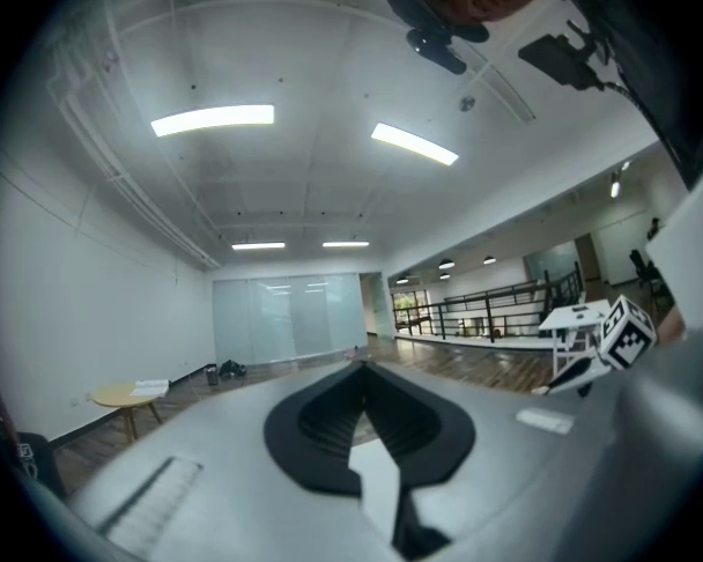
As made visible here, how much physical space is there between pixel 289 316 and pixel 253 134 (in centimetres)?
384.8

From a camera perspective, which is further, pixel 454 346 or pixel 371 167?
pixel 454 346

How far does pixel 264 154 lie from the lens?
85.94 inches

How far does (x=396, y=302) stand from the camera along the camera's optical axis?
16.907 ft

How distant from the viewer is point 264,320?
4.115 meters

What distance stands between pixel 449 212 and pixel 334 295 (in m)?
3.474

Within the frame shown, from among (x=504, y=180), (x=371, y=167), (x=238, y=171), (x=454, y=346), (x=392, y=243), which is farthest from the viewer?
(x=392, y=243)

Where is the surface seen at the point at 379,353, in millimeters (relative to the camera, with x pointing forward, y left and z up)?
(3791, -637, -1653)

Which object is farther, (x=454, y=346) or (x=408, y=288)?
(x=408, y=288)

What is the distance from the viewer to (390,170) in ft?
9.685

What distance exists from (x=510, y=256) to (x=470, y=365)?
3949mm

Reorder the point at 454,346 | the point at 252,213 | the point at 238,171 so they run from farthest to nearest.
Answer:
1. the point at 252,213
2. the point at 454,346
3. the point at 238,171

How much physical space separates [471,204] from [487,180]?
0.497m

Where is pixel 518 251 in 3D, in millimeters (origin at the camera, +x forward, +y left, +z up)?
(3766, -4732, 845)

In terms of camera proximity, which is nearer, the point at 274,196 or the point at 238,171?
the point at 238,171

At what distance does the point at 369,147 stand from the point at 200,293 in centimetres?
466.5

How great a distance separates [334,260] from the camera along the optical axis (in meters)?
5.038

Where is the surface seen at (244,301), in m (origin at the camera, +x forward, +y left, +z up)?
(4.057, 2.701, -0.509)

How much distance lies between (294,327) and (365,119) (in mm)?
4496

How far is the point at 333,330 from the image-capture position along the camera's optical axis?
462.6cm

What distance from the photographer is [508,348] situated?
2.155 m

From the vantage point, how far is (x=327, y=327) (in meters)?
4.589

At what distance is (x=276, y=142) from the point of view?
6.709ft
